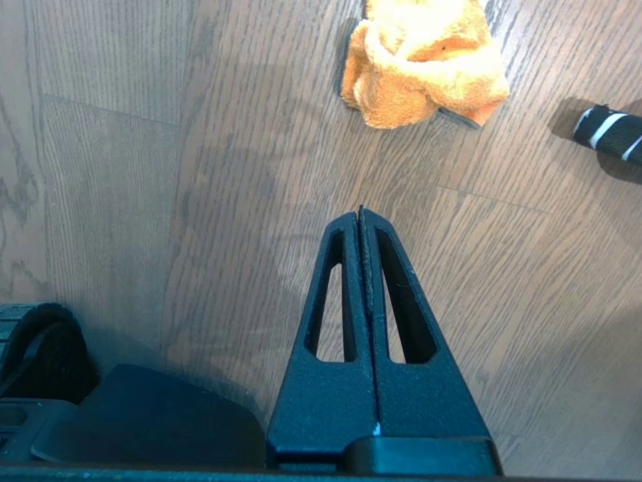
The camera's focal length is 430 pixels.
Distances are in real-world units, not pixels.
measured distance the spot at pixel 624,289 to the spot at pixel 640,58 - 23.9 centimetres
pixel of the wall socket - no wall socket visible
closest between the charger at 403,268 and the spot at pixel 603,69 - not in this picture
lens-to-floor at 115,200 distance - 44.8 centimetres
can see the cloth - yes
distance camera to the spot at pixel 26,29 - 37.7 centimetres
